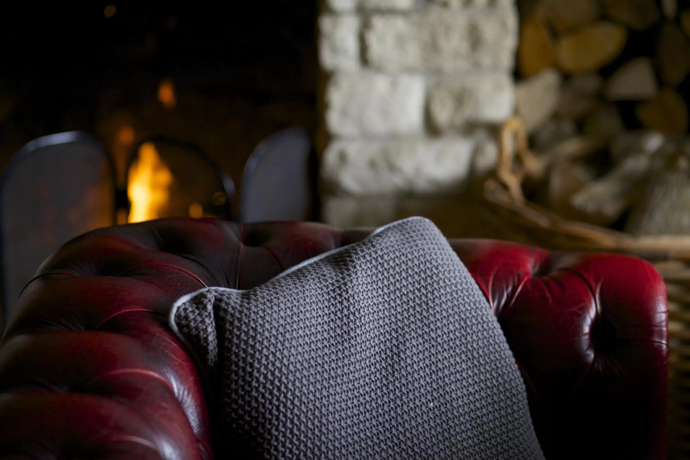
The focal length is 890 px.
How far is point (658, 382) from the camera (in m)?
1.485
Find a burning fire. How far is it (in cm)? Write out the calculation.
Position in the image: (148, 185)
Opposite edges: (143, 221), (152, 143)
Span in the image = √((152 - 143)² + (221 - 143)²) = 79 px
Physical span ≈ 21.3 cm
Distance = focal length × physical span / span in the image = 890 × 21.3 / 79 = 240.0 cm
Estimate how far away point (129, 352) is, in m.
1.274
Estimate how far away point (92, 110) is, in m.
2.495
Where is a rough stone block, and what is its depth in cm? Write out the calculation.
Position in the image: (441, 40)
Opposite edges: (364, 43), (516, 37)
Span in the image = √((516 - 364)² + (43 - 37)²) = 152 px
Physical span ≈ 36.1 cm
Distance = focal length × physical span / span in the image = 890 × 36.1 / 152 = 211.4 cm
